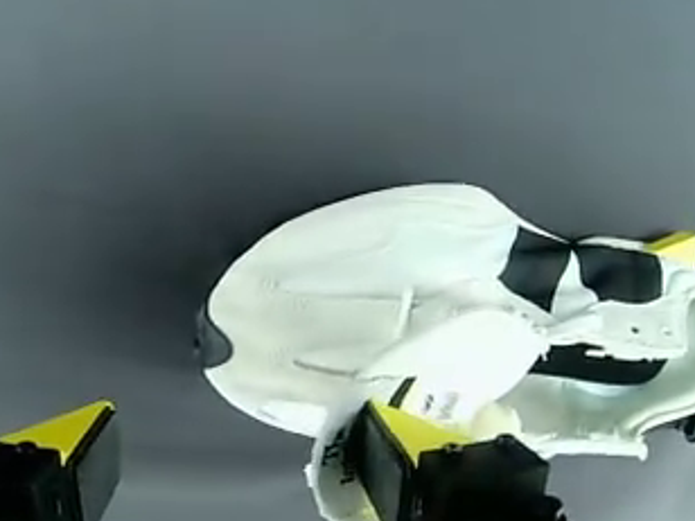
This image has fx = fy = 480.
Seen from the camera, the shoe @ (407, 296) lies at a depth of 170 mm.
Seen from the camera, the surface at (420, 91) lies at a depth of 212 mm.
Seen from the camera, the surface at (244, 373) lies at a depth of 164 mm.
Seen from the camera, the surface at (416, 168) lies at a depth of 219 mm.
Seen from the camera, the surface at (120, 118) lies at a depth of 181 mm.
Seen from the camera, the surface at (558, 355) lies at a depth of 229 mm.
